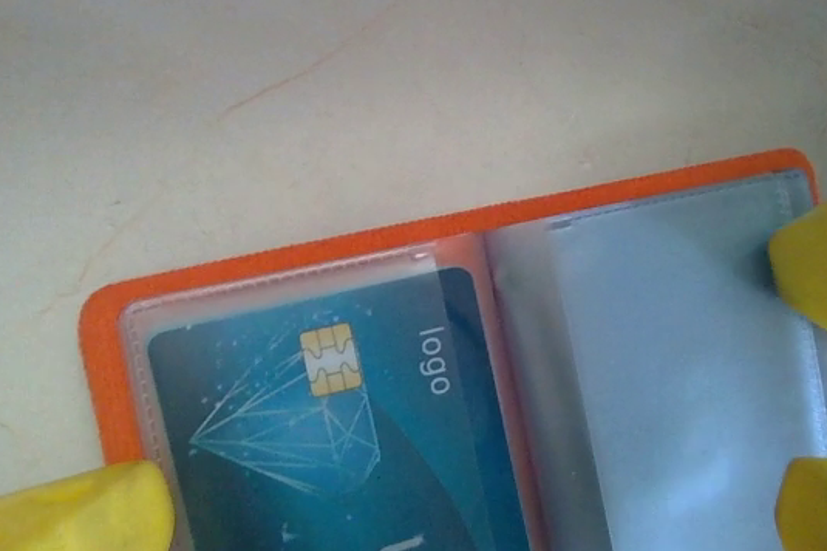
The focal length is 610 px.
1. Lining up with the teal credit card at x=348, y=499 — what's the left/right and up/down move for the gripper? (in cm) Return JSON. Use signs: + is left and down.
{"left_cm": 2.3, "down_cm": 1.7}
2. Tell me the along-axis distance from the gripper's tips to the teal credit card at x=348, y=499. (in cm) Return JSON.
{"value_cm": 1.4}
